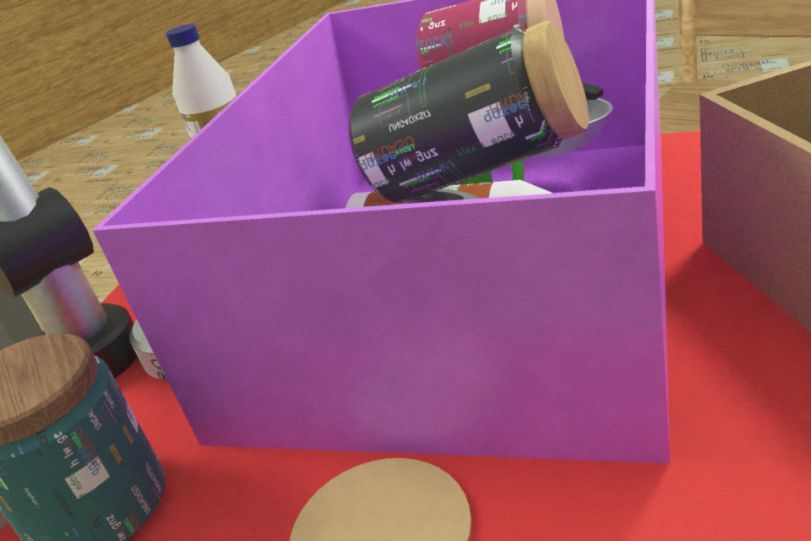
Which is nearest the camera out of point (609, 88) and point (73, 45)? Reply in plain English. The nearer one is point (609, 88).
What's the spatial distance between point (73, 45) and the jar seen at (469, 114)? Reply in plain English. Roughly 393.1 cm.
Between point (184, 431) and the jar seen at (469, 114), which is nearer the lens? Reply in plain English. Closer: the jar seen at (469, 114)
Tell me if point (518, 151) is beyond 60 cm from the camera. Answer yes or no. No
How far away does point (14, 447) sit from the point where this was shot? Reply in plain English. Somewhere near 40.7 cm.
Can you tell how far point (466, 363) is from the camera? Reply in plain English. Looks like 42.1 cm.
